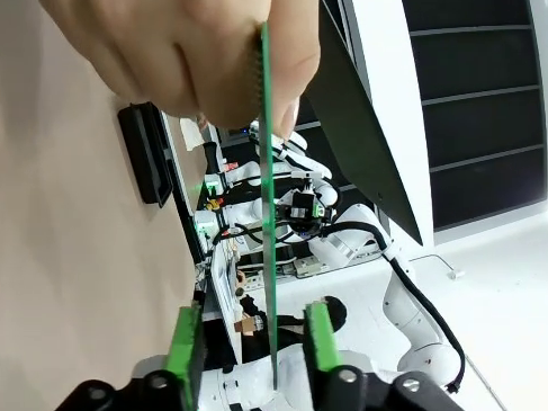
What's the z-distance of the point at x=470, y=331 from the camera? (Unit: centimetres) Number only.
360
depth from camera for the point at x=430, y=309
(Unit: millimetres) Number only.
897
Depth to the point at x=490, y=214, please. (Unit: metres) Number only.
5.40
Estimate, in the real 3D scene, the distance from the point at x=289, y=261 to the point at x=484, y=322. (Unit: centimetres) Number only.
249
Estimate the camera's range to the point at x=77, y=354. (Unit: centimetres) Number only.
32
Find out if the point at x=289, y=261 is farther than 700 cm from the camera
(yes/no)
No
